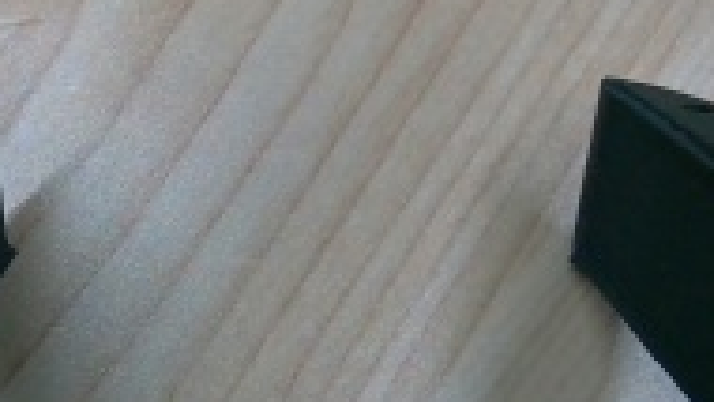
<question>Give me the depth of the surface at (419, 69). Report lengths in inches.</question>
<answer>4.6 inches</answer>
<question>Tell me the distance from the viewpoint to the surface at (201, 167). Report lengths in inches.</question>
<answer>4.2 inches</answer>
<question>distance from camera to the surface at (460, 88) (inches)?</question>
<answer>4.6 inches</answer>
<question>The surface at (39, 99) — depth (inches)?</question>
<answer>4.2 inches</answer>
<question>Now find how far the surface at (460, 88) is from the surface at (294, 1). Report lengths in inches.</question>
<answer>1.1 inches</answer>
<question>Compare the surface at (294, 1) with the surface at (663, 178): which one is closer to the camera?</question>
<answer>the surface at (663, 178)</answer>
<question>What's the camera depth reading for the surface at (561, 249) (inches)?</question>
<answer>4.4 inches</answer>
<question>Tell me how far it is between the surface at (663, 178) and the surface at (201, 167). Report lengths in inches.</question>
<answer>2.2 inches</answer>
